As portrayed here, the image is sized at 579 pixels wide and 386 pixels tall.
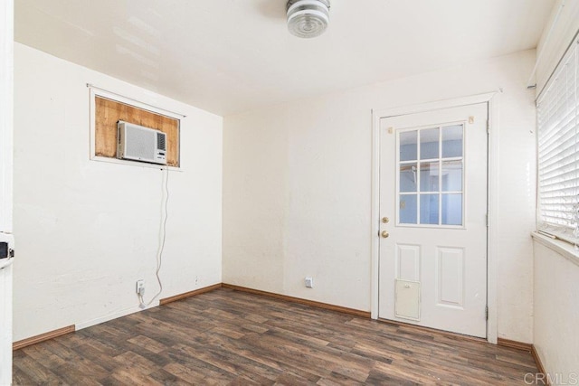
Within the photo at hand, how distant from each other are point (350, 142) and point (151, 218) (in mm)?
2418

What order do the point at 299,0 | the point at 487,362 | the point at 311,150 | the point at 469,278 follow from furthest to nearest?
the point at 311,150 → the point at 469,278 → the point at 487,362 → the point at 299,0

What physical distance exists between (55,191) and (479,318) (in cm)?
391

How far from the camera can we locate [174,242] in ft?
12.2

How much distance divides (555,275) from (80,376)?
3.21 metres

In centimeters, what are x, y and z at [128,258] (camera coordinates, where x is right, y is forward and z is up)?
(-172, 322, -70)

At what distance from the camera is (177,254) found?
3.75m

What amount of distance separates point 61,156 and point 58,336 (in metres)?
1.60

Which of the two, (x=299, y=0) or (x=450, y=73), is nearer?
(x=299, y=0)

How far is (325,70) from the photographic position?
9.54ft

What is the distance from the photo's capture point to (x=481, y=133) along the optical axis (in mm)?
2684

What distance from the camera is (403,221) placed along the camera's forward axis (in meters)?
3.05

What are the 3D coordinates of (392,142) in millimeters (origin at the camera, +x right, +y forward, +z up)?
(1058, 3111, 522)

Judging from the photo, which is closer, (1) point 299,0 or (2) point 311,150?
(1) point 299,0

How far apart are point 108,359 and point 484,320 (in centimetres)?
311

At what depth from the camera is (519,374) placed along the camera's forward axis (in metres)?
2.12

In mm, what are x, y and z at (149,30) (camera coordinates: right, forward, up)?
(-1047, 2262, 1219)

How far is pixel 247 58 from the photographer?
268 centimetres

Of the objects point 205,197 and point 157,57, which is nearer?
point 157,57

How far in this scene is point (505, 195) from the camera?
257cm

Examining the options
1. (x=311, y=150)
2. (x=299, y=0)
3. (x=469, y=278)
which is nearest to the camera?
(x=299, y=0)

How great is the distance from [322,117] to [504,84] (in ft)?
5.72

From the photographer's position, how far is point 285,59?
2703mm
